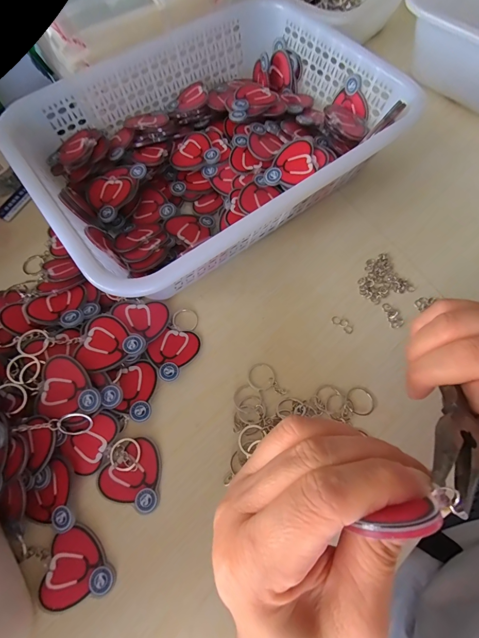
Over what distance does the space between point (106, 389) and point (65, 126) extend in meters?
0.29

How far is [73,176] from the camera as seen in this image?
32.7 centimetres

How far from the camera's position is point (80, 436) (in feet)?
0.82

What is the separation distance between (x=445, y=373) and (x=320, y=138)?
0.29m

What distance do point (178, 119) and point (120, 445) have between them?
0.37m

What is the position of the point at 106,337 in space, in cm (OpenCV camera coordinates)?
(-11.5, 1.7, 26.5)

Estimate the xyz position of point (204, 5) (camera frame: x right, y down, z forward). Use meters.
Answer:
(-0.039, -0.351, 0.348)

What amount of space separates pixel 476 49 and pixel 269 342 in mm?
391

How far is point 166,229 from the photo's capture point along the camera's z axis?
1.049 feet

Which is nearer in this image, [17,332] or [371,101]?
[17,332]

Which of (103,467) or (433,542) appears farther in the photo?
(433,542)

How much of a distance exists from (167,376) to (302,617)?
0.635 feet

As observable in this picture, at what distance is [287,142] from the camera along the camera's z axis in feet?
1.12

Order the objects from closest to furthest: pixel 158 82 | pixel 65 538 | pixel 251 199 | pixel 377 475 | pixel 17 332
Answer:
pixel 377 475 < pixel 65 538 < pixel 17 332 < pixel 251 199 < pixel 158 82

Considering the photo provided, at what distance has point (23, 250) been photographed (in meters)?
0.33

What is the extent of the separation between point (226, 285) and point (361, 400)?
0.17 meters

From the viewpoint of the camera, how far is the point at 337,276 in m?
0.32

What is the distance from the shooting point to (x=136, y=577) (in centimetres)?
22.5

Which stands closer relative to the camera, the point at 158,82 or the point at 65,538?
the point at 65,538

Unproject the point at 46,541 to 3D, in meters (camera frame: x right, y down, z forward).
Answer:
(-0.147, 0.171, 0.232)

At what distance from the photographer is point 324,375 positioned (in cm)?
28.0

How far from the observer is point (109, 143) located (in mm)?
344

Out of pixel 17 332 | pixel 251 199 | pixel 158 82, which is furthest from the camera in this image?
pixel 158 82
